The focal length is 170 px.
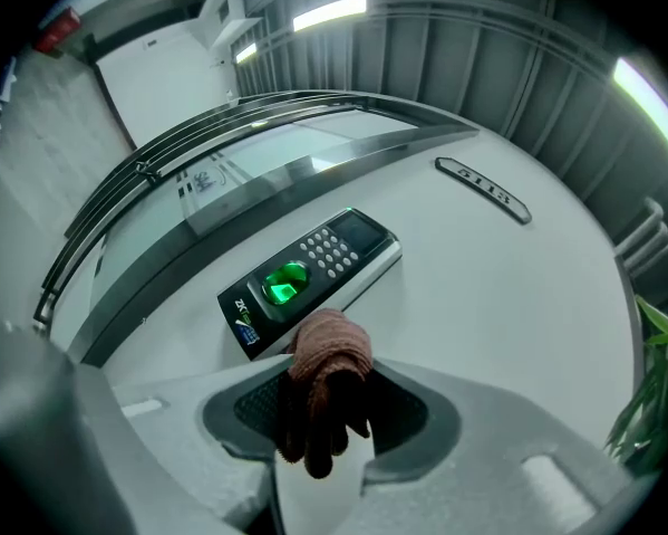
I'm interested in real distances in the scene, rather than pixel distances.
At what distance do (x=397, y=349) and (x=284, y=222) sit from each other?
0.695ft

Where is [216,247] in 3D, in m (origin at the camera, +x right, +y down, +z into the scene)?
(-0.153, -0.027, 0.194)

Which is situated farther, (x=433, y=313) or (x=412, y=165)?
(x=412, y=165)

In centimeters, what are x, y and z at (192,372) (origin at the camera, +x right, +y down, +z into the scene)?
(-14.8, 10.9, 12.7)

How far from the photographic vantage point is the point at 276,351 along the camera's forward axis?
0.396ft

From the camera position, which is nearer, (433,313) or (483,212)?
(433,313)

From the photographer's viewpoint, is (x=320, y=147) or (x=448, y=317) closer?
(x=448, y=317)

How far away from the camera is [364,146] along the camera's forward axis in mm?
300

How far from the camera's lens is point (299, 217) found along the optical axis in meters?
0.240

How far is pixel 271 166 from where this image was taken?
44.8 cm

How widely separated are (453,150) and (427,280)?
21.73 inches

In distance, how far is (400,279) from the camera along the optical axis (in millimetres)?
181

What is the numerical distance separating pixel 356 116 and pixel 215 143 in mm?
802

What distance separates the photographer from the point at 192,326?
0.154 metres

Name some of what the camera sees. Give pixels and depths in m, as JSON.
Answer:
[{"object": "cloth", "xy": [329, 346], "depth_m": 0.080}]

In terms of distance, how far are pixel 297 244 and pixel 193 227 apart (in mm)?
159

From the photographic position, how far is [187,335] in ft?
0.487

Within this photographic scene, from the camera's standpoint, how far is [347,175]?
0.276 m
